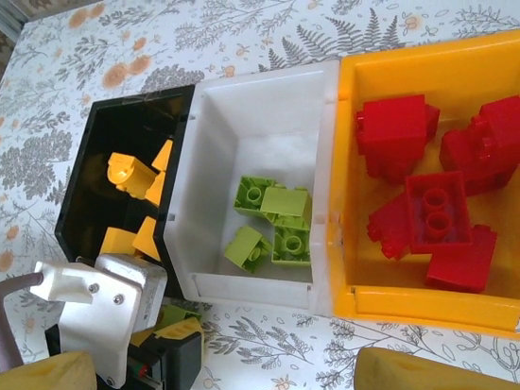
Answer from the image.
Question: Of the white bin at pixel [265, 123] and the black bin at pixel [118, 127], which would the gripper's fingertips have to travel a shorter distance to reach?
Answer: the white bin

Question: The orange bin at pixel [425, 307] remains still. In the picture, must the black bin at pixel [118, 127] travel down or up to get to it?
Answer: down

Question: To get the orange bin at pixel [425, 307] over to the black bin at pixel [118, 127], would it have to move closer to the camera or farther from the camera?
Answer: farther

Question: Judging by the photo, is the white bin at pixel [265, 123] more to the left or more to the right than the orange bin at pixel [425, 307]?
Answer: left

